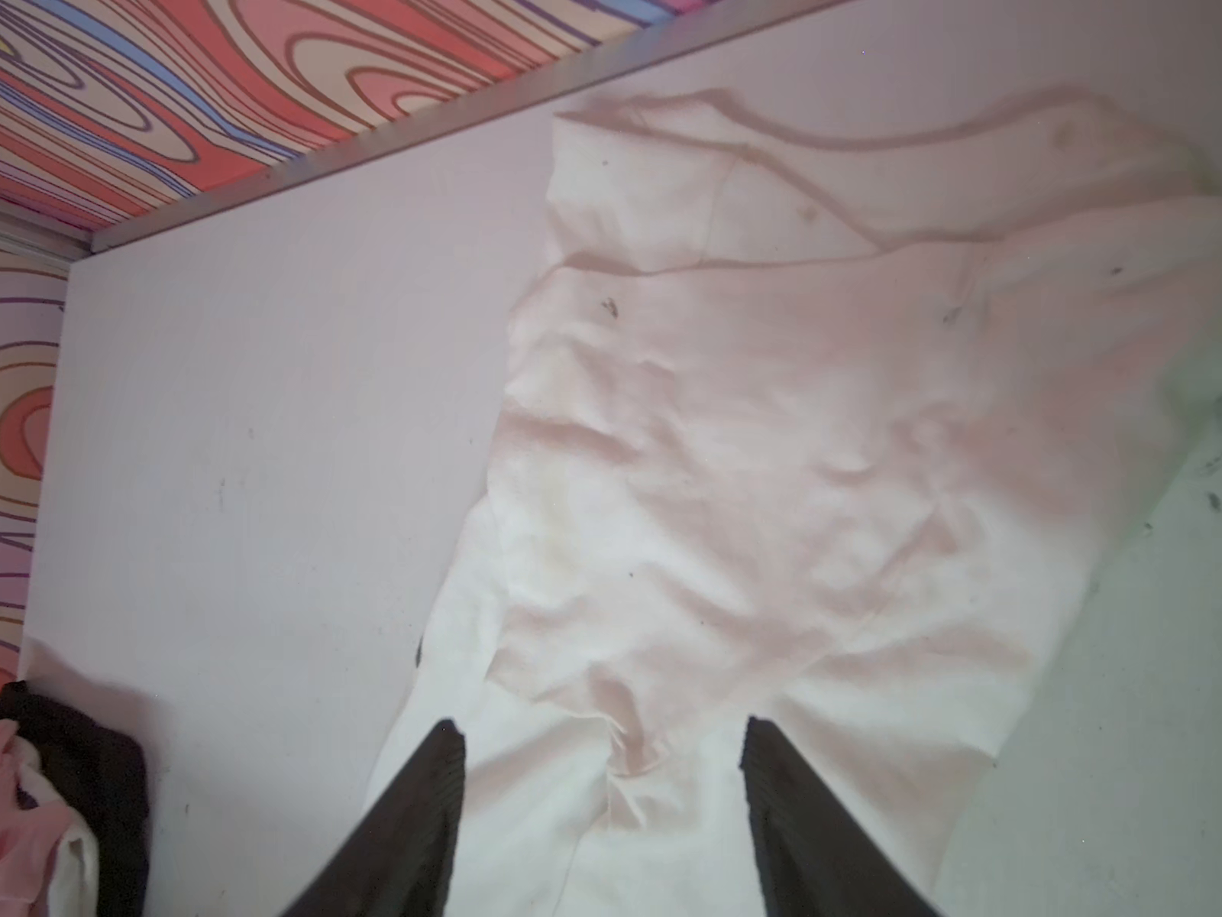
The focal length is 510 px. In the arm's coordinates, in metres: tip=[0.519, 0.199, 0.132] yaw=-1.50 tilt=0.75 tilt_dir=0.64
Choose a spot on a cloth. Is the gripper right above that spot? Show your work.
Cloth: pixel (872, 371)
Spot straight below the gripper: (733, 631)
Error right in the image ≈ 0.056 m
Error up in the image ≈ 0.091 m
Image right, in the arm's axes = (cos(yaw), sin(yaw)) = (cos(-1.50), sin(-1.50)) = (0.071, -0.997)
Image up, in the arm's axes = (-sin(yaw), cos(yaw)) = (0.997, 0.071)
Move = error right × image right + error up × image up = 0.056 × (0.071, -0.997) + 0.091 × (0.997, 0.071) = (0.095, -0.049) m
New position = tip + move = (0.519, 0.199) + (0.095, -0.049) = (0.614, 0.150) m
Length of the move = √(0.095² + (-0.049)²) = 0.107 m
Lined up (within 0.02 m)? 0.107 ≥ 0.02, so no
